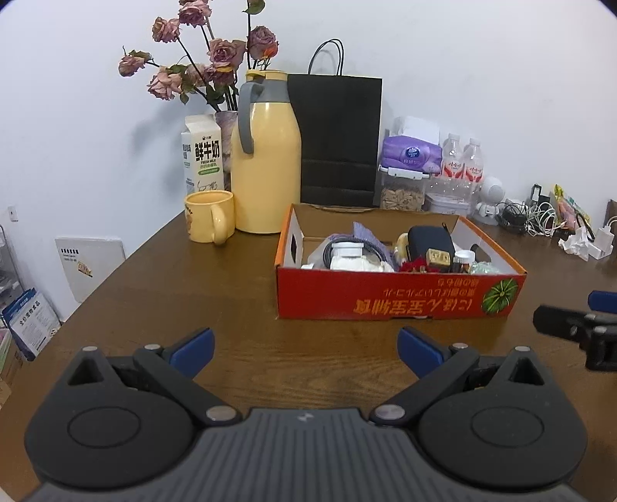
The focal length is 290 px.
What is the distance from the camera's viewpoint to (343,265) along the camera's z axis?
0.351 m

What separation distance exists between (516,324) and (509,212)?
1.713ft

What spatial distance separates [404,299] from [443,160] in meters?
0.525

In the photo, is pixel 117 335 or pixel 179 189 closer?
pixel 117 335

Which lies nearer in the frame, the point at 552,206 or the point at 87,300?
the point at 87,300

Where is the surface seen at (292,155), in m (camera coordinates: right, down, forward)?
(-0.028, -0.191, 0.514)

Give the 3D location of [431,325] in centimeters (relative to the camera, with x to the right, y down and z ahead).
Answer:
(15.4, 8.3, 32.6)

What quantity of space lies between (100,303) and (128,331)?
0.093m

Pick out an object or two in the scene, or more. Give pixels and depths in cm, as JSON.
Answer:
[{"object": "black paper bag", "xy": [337, 139], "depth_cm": 60.3}, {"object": "white jar", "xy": [347, 254], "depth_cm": 35.7}, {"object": "red cardboard box", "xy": [397, 297], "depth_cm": 31.4}, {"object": "dark zip case", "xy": [430, 241], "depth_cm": 38.8}, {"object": "yellow thermos jug", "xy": [266, 162], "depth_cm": 49.3}, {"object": "yellow mug", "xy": [210, 222], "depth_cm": 49.0}]

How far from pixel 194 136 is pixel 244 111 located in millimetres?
181

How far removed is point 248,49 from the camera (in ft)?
1.503

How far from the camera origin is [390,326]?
1.066 ft

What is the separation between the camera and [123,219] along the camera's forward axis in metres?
0.838

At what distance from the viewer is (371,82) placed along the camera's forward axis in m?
0.528

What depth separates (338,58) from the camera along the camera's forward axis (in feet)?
1.971

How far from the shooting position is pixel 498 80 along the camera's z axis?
568mm

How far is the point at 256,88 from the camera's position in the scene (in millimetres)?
433
